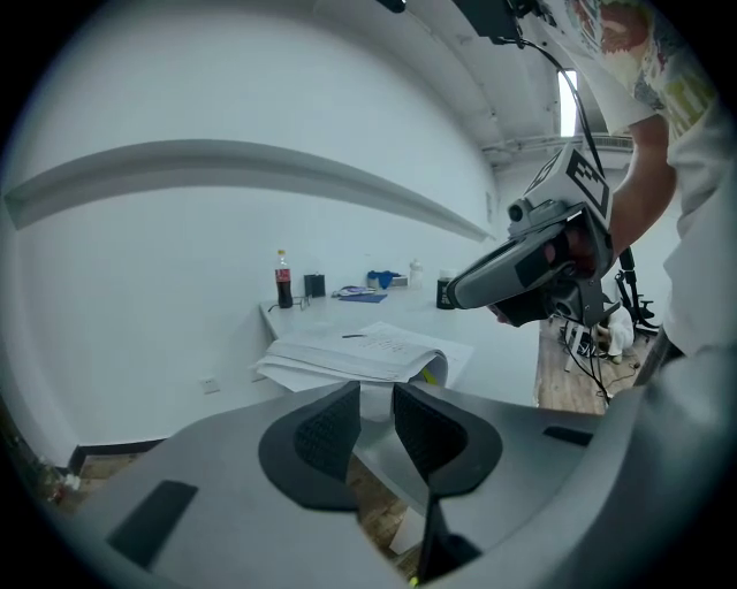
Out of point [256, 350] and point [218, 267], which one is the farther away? point [256, 350]
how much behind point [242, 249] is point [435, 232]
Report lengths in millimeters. 1032
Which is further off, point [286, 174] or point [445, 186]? point [445, 186]
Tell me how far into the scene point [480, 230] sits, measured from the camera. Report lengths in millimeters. 2383
